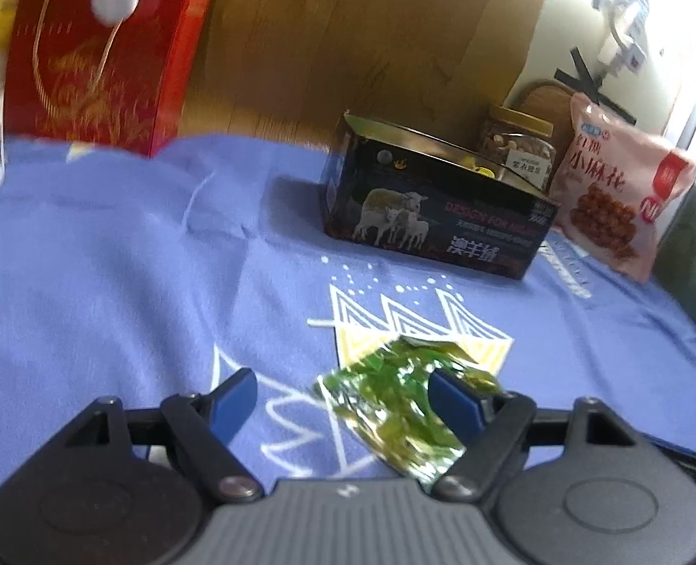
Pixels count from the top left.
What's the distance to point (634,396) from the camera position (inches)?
9.1 in.
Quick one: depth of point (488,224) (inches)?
11.6 in.
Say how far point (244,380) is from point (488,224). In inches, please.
9.6 in.
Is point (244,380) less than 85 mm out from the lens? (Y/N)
N.
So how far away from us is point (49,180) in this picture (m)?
0.221 m.
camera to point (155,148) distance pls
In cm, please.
32.0 cm.
